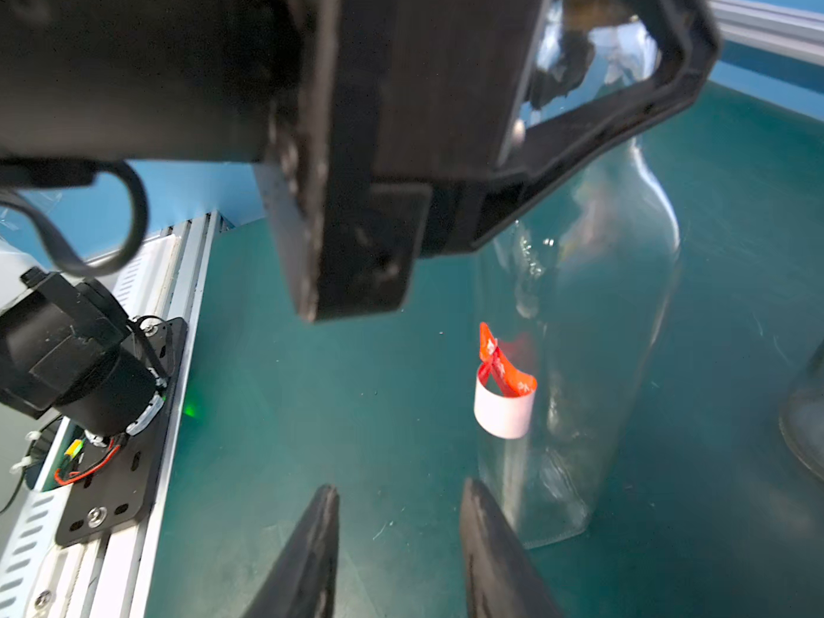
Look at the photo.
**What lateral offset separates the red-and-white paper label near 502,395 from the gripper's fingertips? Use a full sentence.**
With respect to the gripper tips, the lateral displacement of the red-and-white paper label near 502,395 is 3.8cm right.

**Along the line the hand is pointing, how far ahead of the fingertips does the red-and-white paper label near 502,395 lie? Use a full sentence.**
Depth-wise, along the approach, the red-and-white paper label near 502,395 lies in front of the fingers by 4.6cm.

